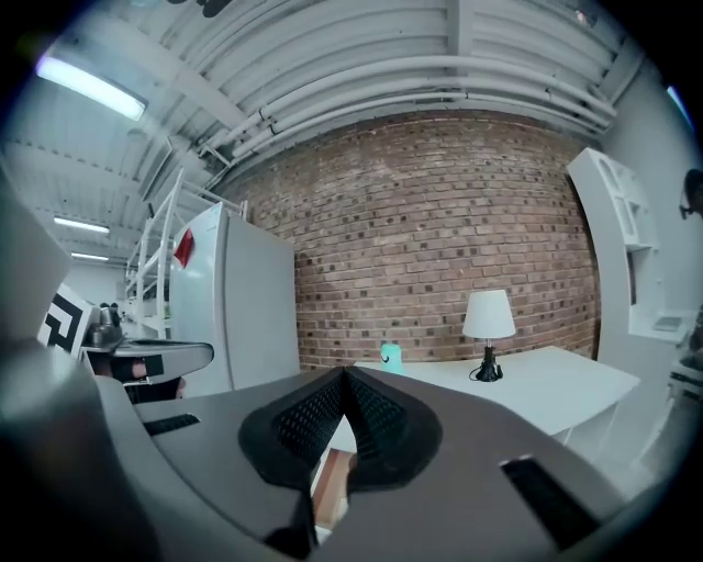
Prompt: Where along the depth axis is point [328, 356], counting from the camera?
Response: 37.7 inches.

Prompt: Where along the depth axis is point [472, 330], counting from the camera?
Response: 20.7 inches.

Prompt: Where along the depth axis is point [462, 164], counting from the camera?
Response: 31.2 inches.

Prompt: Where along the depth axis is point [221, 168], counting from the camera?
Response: 47.4 inches.

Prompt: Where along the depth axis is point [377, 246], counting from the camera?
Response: 36.3 inches.

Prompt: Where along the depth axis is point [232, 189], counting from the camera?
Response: 53.4 inches.

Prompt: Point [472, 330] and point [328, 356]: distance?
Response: 30.5 inches.

